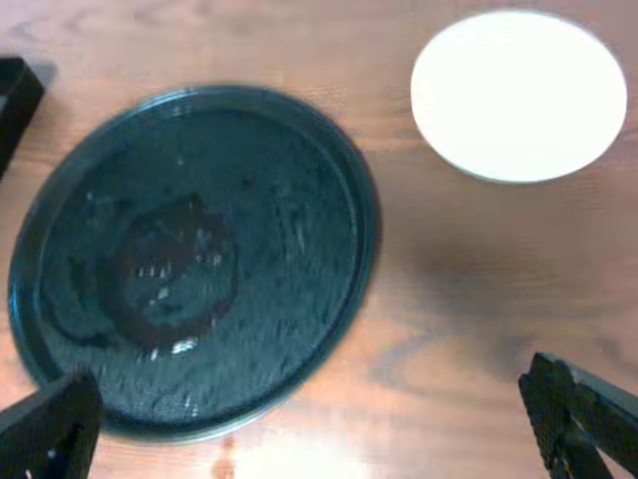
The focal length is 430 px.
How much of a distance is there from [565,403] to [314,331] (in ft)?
0.966

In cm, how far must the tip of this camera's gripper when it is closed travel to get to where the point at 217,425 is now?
28.1

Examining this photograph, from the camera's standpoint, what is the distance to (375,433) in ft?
1.081

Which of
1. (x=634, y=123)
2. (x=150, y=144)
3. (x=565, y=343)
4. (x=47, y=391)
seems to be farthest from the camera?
(x=150, y=144)

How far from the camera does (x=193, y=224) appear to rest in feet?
1.389

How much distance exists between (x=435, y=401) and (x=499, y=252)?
0.135 meters

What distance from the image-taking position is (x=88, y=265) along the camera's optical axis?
421 millimetres

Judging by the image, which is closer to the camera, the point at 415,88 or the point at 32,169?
the point at 415,88

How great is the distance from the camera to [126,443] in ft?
1.155

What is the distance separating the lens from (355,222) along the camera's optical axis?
397 mm

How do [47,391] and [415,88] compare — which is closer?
[47,391]

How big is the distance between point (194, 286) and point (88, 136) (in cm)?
22.3

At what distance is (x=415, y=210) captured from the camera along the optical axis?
39.8 cm

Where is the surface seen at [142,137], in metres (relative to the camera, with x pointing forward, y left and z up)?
(0.475, 0.198, 0.114)

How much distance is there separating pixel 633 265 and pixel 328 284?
0.800 feet

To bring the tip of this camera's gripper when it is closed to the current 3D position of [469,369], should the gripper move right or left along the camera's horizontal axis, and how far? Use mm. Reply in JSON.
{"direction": "right", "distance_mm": 121}

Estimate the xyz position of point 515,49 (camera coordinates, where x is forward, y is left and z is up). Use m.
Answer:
(0.439, -0.197, 0.191)

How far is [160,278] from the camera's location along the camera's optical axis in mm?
405

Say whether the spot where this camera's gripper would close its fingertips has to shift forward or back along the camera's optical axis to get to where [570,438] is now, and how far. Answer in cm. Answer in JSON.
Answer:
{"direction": "back", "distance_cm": 2.0}

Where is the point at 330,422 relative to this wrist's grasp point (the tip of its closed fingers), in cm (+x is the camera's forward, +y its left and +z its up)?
(24.2, -1.3, -10.8)

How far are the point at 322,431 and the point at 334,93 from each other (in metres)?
0.334

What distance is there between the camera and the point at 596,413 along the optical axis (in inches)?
2.78

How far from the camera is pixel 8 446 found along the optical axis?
6.8 centimetres

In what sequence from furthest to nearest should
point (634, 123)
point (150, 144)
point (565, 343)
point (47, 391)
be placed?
point (150, 144), point (634, 123), point (565, 343), point (47, 391)

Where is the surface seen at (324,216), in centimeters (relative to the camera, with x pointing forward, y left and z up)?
(40.5, -0.5, 2.2)

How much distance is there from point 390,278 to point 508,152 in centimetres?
15.7
